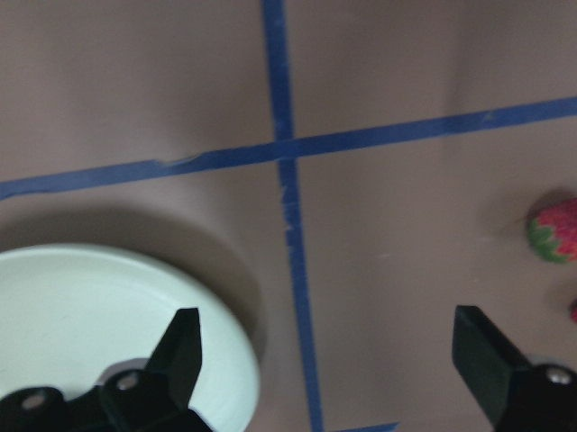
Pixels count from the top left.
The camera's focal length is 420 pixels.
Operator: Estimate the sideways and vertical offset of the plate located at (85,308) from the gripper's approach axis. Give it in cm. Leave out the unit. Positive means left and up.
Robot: [+13.2, -3.0]
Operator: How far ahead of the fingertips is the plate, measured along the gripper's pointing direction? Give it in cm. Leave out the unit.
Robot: 7.2
